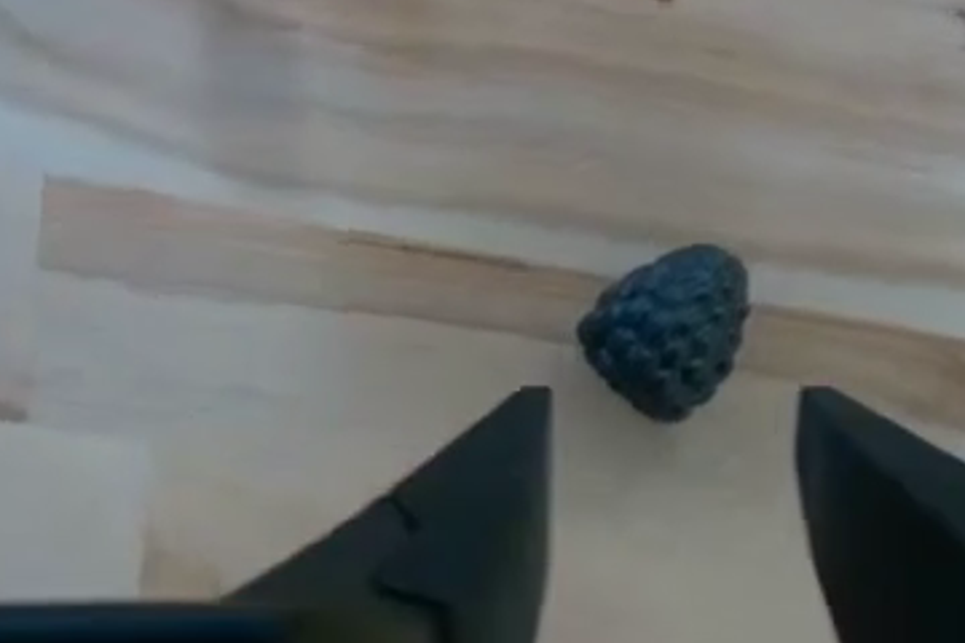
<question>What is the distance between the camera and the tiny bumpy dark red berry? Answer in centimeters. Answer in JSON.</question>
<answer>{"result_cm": 12.3}</answer>
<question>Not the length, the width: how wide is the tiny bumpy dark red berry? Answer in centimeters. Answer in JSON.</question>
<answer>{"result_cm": 2.7}</answer>
